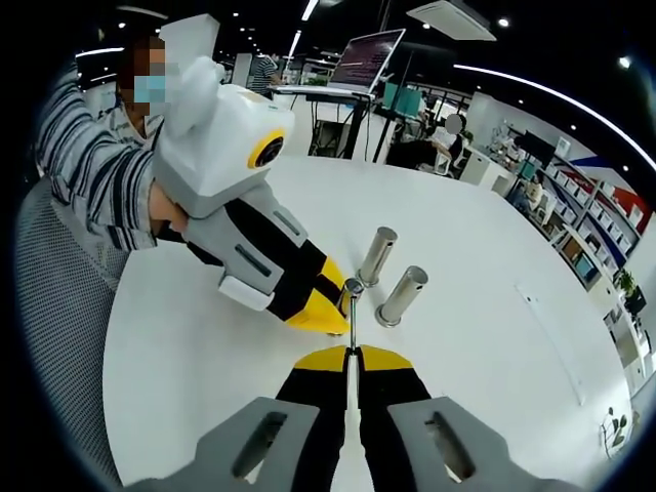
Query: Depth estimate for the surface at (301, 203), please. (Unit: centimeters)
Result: Looks like 31.9 cm.
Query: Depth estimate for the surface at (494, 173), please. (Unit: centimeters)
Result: Looks like 254.2 cm.
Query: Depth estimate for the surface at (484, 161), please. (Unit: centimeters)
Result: Looks like 245.9 cm.
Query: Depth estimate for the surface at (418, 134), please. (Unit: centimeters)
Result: Looks like 208.6 cm.
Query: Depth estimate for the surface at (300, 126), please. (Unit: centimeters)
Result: Looks like 166.0 cm.
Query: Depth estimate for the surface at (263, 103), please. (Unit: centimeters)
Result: Looks like 8.6 cm.
